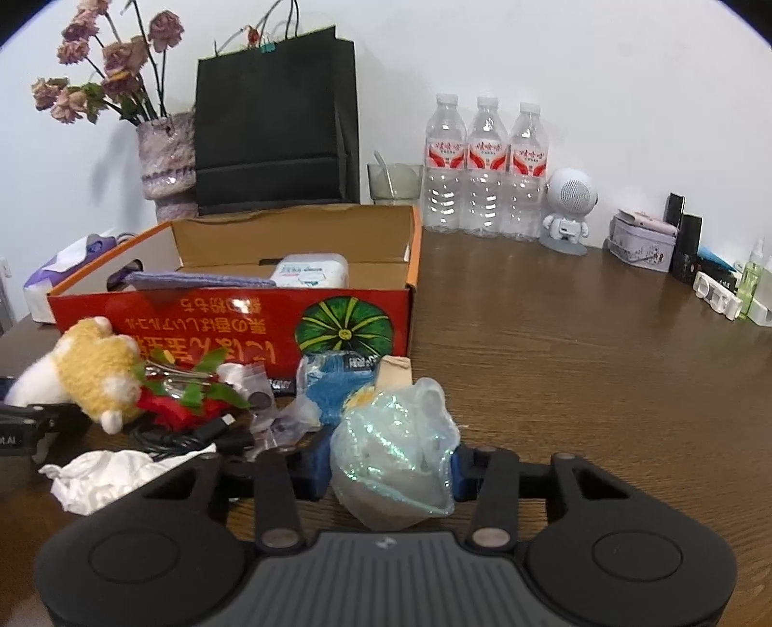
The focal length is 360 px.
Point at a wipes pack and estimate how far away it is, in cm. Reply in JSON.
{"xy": [311, 270], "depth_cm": 28.5}
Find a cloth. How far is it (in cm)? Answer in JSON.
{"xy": [193, 279], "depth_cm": 19.6}
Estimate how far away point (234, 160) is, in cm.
46.4
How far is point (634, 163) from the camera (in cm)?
44.8
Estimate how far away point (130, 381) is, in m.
0.174
